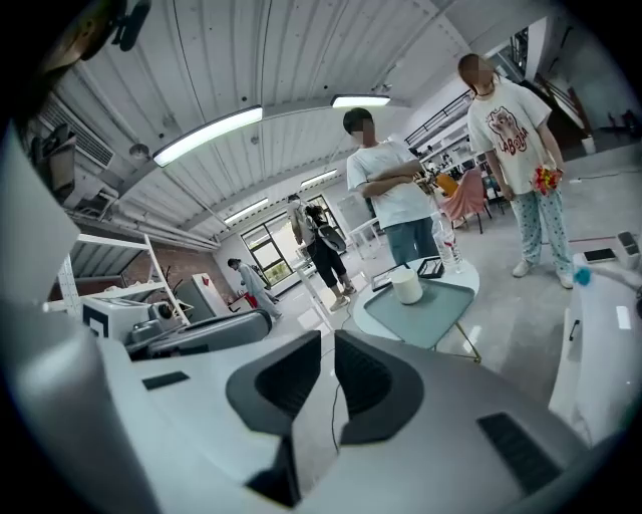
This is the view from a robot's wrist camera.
The real-world distance between the spot at pixel x=202, y=306 and the spot at pixel x=273, y=243 is approximately 3.13 meters.
From the look of it, the spot at pixel x=246, y=297 is 3.61 meters from the camera.
The estimated depth of the spot at pixel x=391, y=194 from the camera is 0.85 meters.
From the look of it, the spot at pixel x=309, y=324 is 2.15 meters from the camera.
